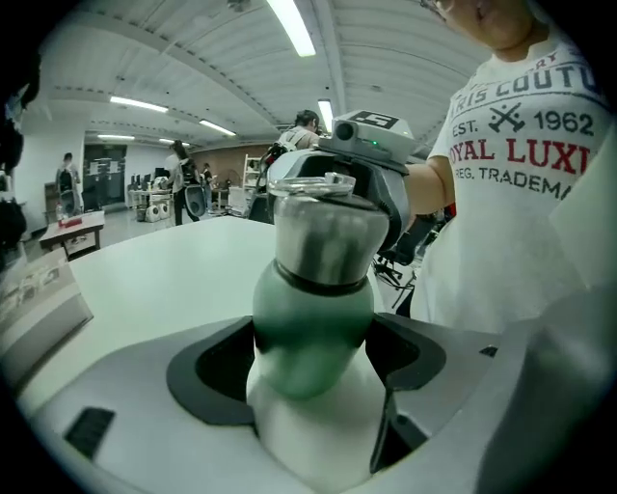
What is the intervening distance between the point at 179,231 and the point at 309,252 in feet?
1.594

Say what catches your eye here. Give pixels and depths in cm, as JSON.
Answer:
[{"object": "bottle", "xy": [313, 318], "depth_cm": 7.2}]

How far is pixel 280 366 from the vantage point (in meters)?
0.087

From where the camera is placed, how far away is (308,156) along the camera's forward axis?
0.361ft

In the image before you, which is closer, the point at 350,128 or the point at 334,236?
the point at 334,236

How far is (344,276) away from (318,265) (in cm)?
1.5

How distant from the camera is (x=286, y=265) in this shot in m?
0.078

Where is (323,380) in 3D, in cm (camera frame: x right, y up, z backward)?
(1.1, -10.7, -9.0)

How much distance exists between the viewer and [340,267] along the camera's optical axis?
0.226 ft

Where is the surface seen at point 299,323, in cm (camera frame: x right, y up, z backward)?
(-0.6, -4.2, -7.3)

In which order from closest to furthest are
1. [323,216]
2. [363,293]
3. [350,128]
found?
[323,216], [363,293], [350,128]

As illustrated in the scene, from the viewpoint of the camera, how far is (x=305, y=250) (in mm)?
69

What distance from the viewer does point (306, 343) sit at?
0.077 m

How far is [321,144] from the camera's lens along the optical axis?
0.133 meters

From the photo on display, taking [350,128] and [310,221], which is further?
[350,128]

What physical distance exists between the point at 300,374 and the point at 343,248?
0.098 m

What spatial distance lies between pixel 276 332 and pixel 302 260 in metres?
0.047

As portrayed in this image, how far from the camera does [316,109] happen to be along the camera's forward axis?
2512 mm
